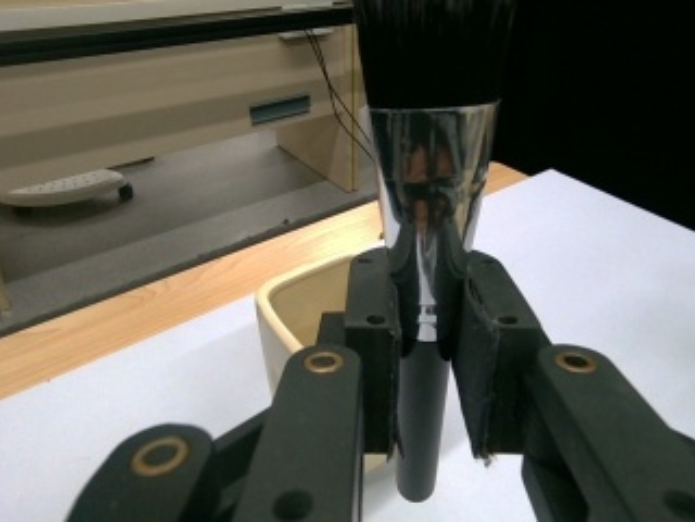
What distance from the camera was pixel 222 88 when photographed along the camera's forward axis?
4.511 feet

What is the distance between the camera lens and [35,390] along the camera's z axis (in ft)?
1.125

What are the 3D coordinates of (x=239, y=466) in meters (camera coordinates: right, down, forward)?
(-0.015, 0.028, 0.066)

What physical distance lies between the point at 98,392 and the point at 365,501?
0.204 meters

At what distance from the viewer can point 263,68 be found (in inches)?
55.37

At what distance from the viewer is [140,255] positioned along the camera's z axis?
60.14 inches

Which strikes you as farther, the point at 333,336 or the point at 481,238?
the point at 481,238

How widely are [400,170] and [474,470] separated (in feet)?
0.869

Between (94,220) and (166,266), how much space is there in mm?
425

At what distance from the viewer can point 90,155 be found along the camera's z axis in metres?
1.279

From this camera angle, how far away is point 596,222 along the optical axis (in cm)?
51.5

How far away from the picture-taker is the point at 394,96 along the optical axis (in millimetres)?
68

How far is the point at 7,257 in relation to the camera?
153.2 centimetres

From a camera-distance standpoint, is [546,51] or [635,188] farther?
[546,51]

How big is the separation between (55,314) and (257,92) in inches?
33.49

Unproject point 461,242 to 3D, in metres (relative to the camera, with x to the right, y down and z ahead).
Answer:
(0.020, -0.003, 0.081)

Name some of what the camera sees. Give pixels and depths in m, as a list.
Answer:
- brush [433, 185]: 0.074 m

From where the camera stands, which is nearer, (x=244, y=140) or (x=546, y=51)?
(x=546, y=51)
